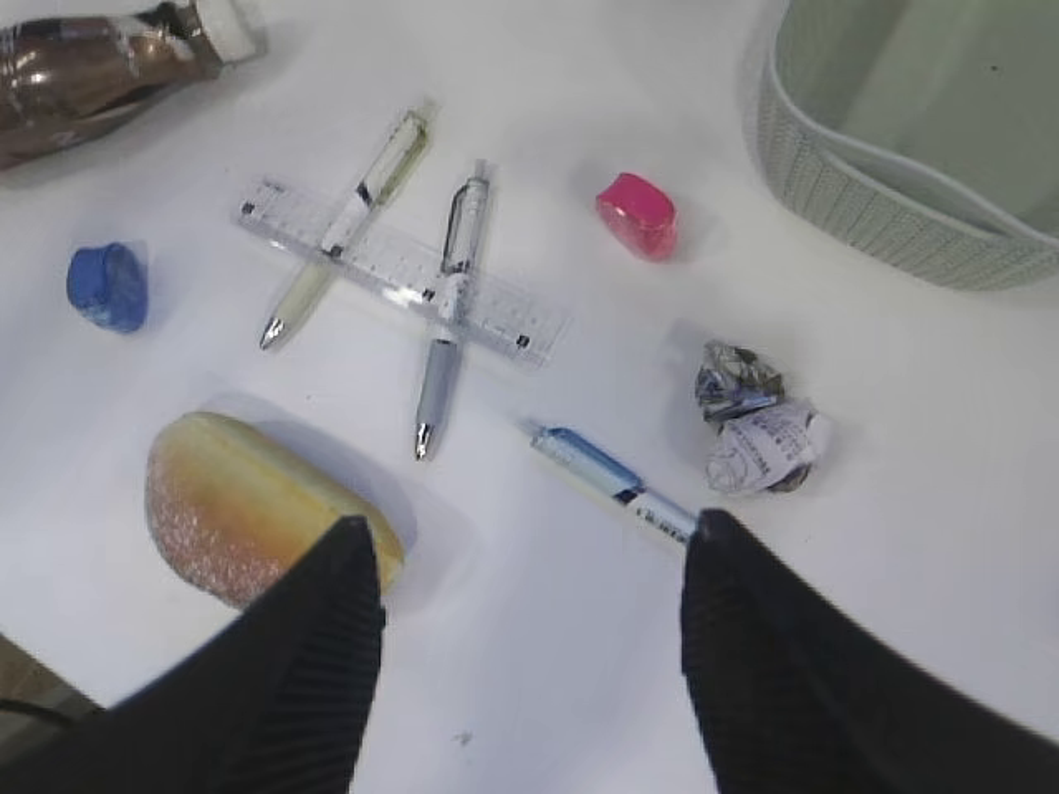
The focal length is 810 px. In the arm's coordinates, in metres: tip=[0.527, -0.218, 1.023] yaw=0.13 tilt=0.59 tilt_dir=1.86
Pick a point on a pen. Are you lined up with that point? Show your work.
Pen: pixel (472, 197)
Going straight down, the gripper lands at: (571, 509)
Offset right in the picture ≈ -0.045 m
Offset up in the picture ≈ 0.147 m
Picture right, in the arm's axes = (cos(yaw), sin(yaw)) = (cos(0.13), sin(0.13)) = (0.992, 0.130)
Picture up, in the arm's axes = (-sin(yaw), cos(yaw)) = (-0.130, 0.992)
Move = offset right · picture right + offset up · picture up = -0.045 · (0.992, 0.130) + 0.147 · (-0.130, 0.992) = (-0.064, 0.140) m
Goal = tip + move = (0.527, -0.218) + (-0.064, 0.140) = (0.463, -0.078) m
Length of the move = √((-0.064)² + 0.140²) = 0.154 m
Lined up (within 0.02 m)? 0.154 ≥ 0.02, so no
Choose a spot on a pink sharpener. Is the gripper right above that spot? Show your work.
Pink sharpener: pixel (634, 207)
Going straight down, the gripper lands at: (571, 509)
Offset right in the picture ≈ 0.029 m
Offset up in the picture ≈ 0.129 m
Picture right, in the arm's axes = (cos(yaw), sin(yaw)) = (cos(0.13), sin(0.13)) = (0.992, 0.130)
Picture up, in the arm's axes = (-sin(yaw), cos(yaw)) = (-0.130, 0.992)
Move = offset right · picture right + offset up · picture up = 0.029 · (0.992, 0.130) + 0.129 · (-0.130, 0.992) = (0.012, 0.132) m
Goal = tip + move = (0.527, -0.218) + (0.012, 0.132) = (0.539, -0.086) m
Length of the move = √(0.012² + 0.132²) = 0.133 m
Lined up (within 0.02 m)? 0.133 ≥ 0.02, so no
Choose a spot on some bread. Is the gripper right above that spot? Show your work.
Bread: pixel (237, 505)
Going straight down, the gripper lands at: (571, 509)
Offset right in the picture ≈ -0.125 m
Offset up in the picture ≈ 0.004 m
Picture right, in the arm's axes = (cos(yaw), sin(yaw)) = (cos(0.13), sin(0.13)) = (0.992, 0.130)
Picture up, in the arm's axes = (-sin(yaw), cos(yaw)) = (-0.130, 0.992)
Move = offset right · picture right + offset up · picture up = -0.125 · (0.992, 0.130) + 0.004 · (-0.130, 0.992) = (-0.125, -0.012) m
Goal = tip + move = (0.527, -0.218) + (-0.125, -0.012) = (0.402, -0.230) m
Length of the move = √((-0.125)² + (-0.012)²) = 0.126 m
Lined up (within 0.02 m)? 0.126 ≥ 0.02, so no
